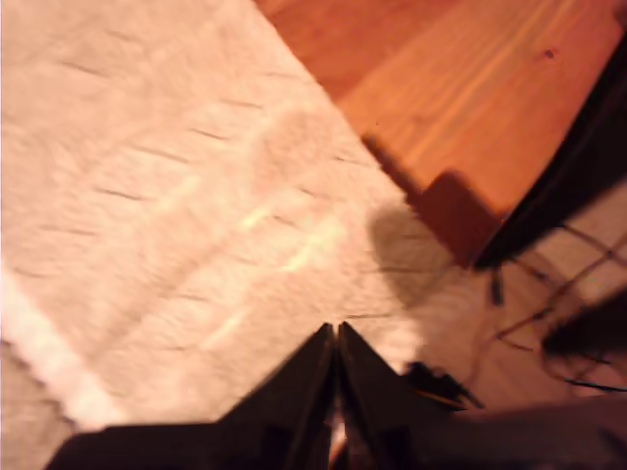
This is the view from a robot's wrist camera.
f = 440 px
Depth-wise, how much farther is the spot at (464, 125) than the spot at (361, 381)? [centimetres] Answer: Around 10.8 centimetres, I think.
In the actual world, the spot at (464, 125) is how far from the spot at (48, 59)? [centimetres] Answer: Just about 16.6 centimetres.
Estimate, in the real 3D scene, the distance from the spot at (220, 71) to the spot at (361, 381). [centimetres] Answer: They're about 12.9 centimetres apart.
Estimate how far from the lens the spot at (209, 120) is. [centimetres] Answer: The spot at (209, 120) sits about 16.1 centimetres away.
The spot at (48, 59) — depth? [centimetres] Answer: 14.9 centimetres.
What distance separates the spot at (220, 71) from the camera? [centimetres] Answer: Maybe 16.9 centimetres.
